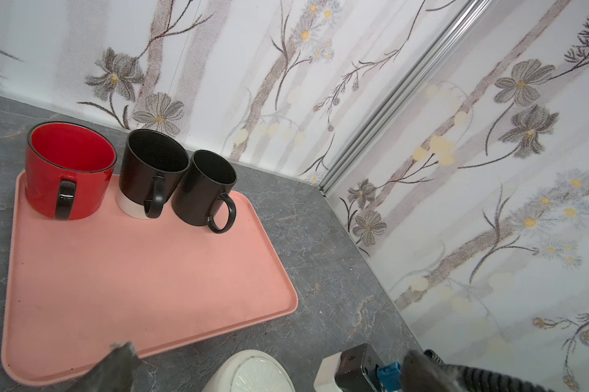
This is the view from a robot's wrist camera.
Q: Suppose the image is mirrored so that its left and right trade places. Is the pink tray at [162, 284] then on the left or right side?
A. right B. left
A: A
Q: If this photo were flipped vertically, top to bottom, would the red mug at [71, 155] be on the right or left side of the dark mug at [207, 182]?
A. left B. right
A: A
Q: Tracing a straight line with your finger from the dark mug at [207, 182] toward the red mug at [71, 155], do you move left or right?
A. right B. left
A: B
Q: Would it be wrong to say the part of the pink tray at [162, 284] is in the right half of the picture?
A. no B. yes
A: B
